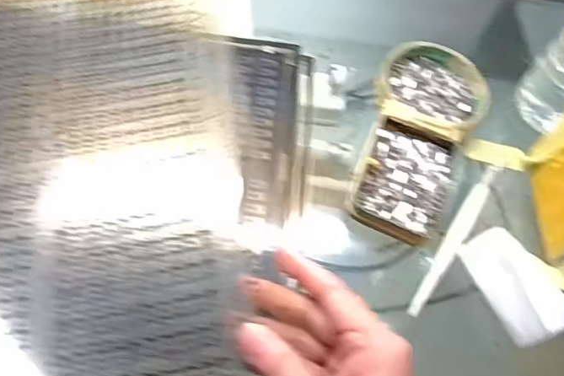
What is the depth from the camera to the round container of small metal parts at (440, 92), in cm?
43.8
